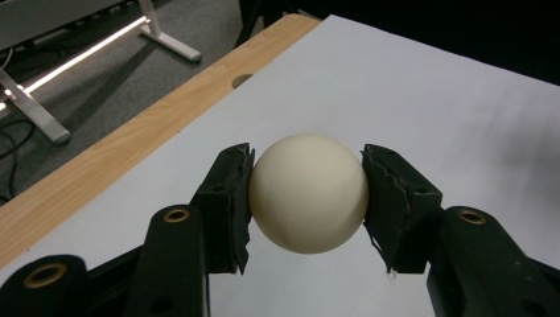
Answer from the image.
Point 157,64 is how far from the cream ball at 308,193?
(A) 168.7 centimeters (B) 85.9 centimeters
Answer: (A)
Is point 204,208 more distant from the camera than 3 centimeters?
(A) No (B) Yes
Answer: (B)
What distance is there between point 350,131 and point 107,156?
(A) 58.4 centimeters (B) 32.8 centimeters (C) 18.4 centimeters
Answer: (B)
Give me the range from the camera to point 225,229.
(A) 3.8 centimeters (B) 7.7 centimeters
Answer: (B)
